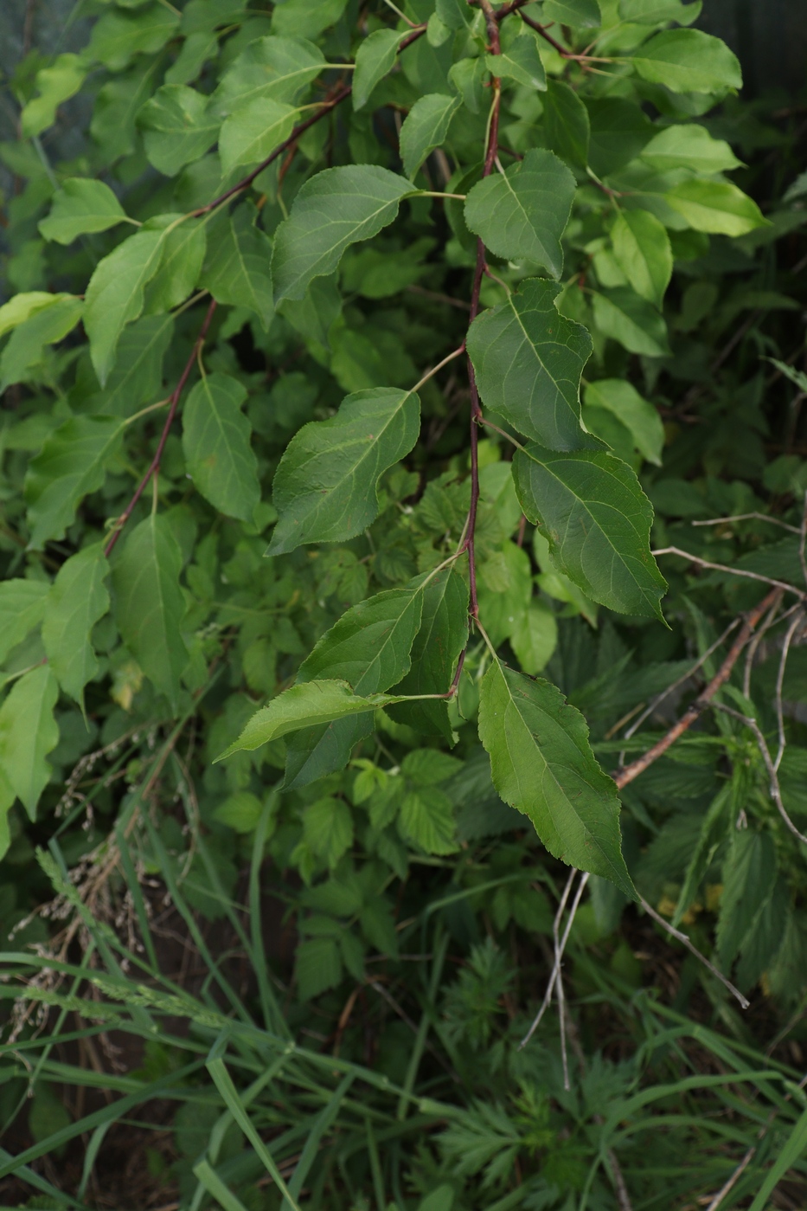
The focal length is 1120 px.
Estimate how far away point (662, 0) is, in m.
0.41
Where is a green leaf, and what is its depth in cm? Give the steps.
Position in the image: (552, 771)
Endpoints: (491, 665), (631, 898)
Size in pixels = sqrt((631 - 491)^2 + (898 - 665)^2) = 272 px
Real size: about 7.6 cm
Depth = focal length * real size / size in pixels = 1120 * 7.6 / 272 = 31.3 cm
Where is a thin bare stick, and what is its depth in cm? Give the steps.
Position in the image: (701, 698)
Endpoints: (621, 788), (778, 589)
Size in pixels = sqrt((778 - 621)^2 + (788 - 589)^2) = 253 px
Real size: about 10.0 cm
Depth = focal length * real size / size in pixels = 1120 * 10.0 / 253 = 44.3 cm
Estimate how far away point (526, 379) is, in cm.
31.7
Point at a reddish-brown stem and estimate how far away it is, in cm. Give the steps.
Position in the image: (163, 434)
Endpoints: (106, 556), (215, 304)
Size in pixels = sqrt((215 - 106)^2 + (556 - 304)^2) = 275 px
Real size: about 10.5 cm
Depth = focal length * real size / size in pixels = 1120 * 10.5 / 275 = 42.8 cm
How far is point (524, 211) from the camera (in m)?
0.33
